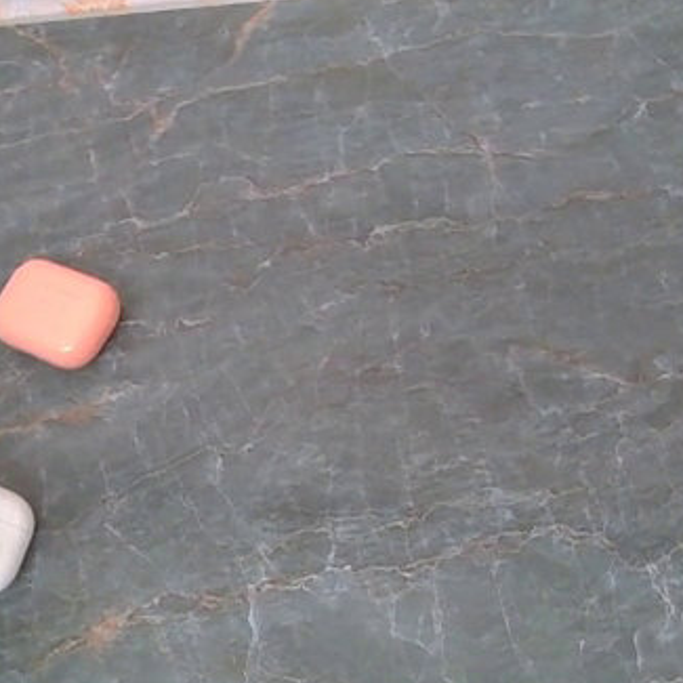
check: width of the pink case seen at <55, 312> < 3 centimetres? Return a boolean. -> false
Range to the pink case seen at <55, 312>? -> approx. 37.1 centimetres
